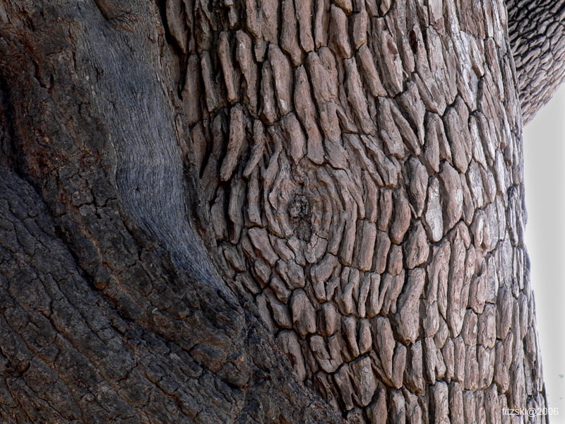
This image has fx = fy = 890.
Input: Compute the depth of the knot hole in bark in camera coordinates. Tell me briefly.
Output: Estimated at 107.6 cm.
Input: Which one is farther, camera-wise: pixel x=460, y=95 or pixel x=74, y=261? Tell me briefly.
Output: Pixel x=460, y=95 is more distant.
Input: What depth would a depth sensor at the camera report for pixel x=172, y=12? Tell me briefly.
Output: Roughly 112.5 cm.
